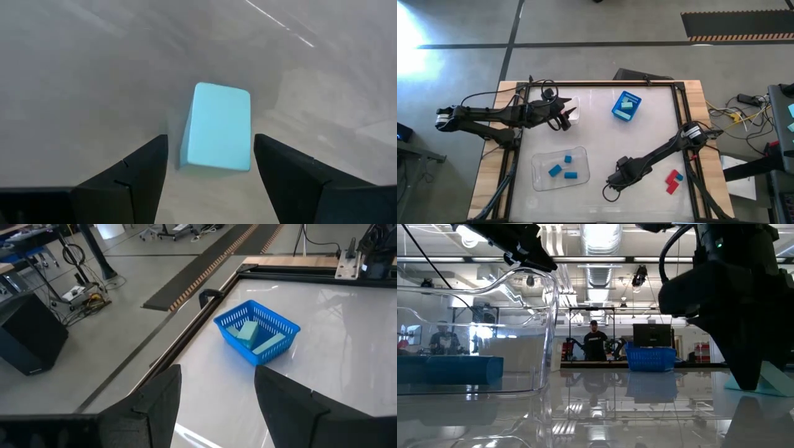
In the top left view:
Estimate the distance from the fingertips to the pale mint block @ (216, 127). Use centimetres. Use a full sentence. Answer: The gap between the jaw tips and the pale mint block @ (216, 127) is about 2.0 centimetres.
